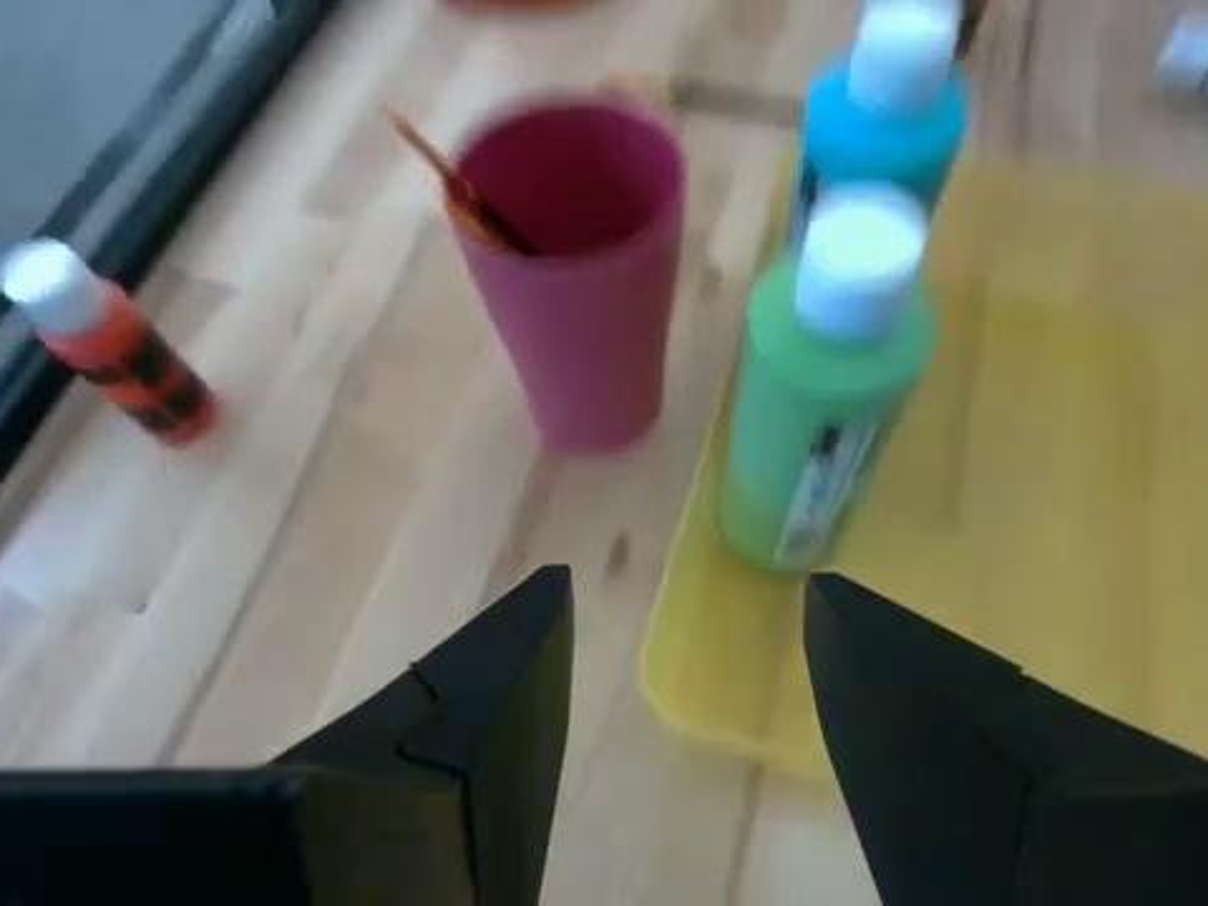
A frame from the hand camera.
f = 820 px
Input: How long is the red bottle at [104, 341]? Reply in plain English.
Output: I'd guess 4.0 inches.
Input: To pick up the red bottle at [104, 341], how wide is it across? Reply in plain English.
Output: Around 1.3 inches across.
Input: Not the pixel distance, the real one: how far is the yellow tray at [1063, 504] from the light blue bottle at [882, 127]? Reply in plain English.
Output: That's roughly 7.1 inches.
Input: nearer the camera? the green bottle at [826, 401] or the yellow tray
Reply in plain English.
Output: The green bottle is nearer.
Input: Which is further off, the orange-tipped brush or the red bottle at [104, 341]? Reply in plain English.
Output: The red bottle is the more distant one.
